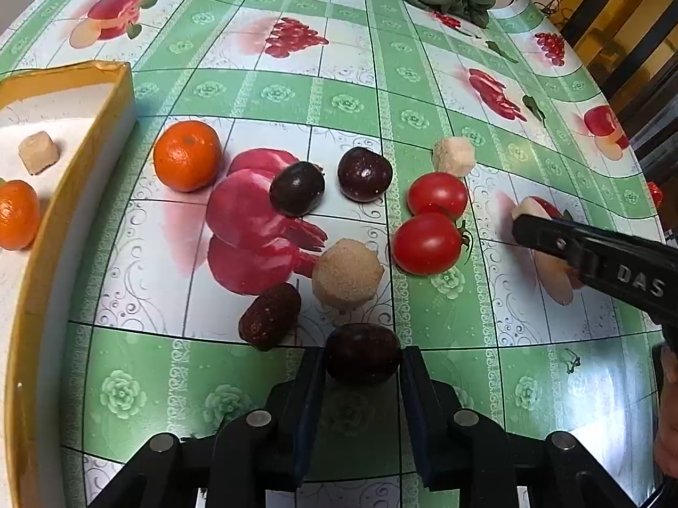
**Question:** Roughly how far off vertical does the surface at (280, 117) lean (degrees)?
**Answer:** 90°

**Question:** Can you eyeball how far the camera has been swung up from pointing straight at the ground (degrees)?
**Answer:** 30°

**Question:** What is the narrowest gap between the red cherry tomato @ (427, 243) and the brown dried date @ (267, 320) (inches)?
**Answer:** 2 inches

